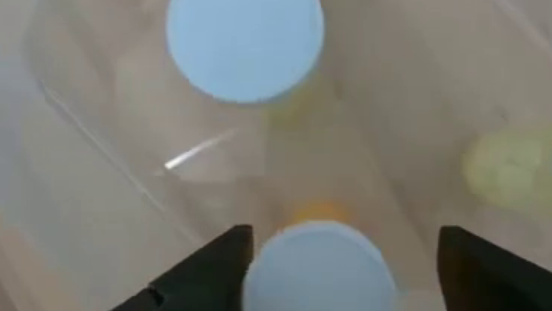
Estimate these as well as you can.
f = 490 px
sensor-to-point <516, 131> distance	146 millimeters
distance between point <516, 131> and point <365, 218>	54 millimeters
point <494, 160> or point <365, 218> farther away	point <365, 218>
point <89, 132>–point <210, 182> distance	41 millimeters
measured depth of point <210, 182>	151 millimeters
